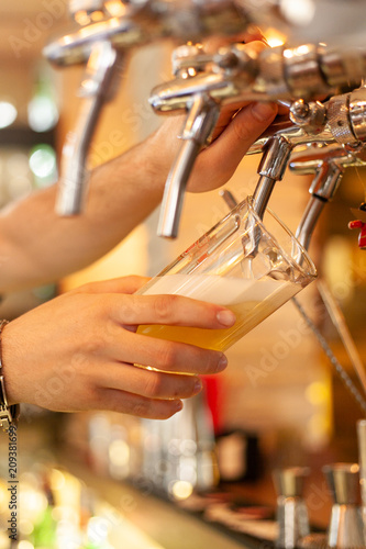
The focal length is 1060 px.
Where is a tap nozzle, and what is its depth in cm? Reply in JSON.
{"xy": [85, 130], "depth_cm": 72.2}
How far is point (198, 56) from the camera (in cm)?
76.7
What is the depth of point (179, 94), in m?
0.782
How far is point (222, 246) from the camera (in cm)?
91.2
